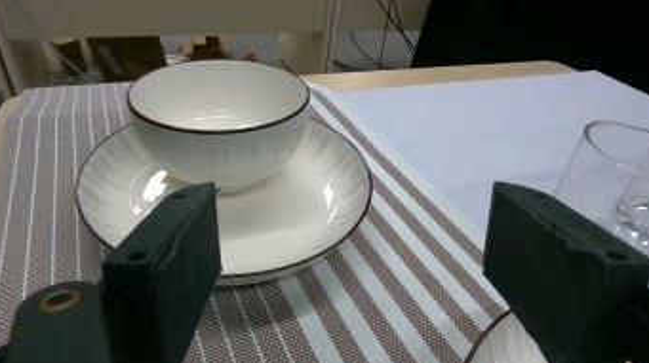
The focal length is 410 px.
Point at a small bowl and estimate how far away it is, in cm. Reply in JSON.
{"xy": [217, 109], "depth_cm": 31.1}
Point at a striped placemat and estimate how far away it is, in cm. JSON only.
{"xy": [354, 333], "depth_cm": 21.6}
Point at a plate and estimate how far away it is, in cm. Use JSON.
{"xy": [288, 219], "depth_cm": 27.2}
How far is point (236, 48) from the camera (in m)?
2.367
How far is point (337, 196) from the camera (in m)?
0.283
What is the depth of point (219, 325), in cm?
21.2
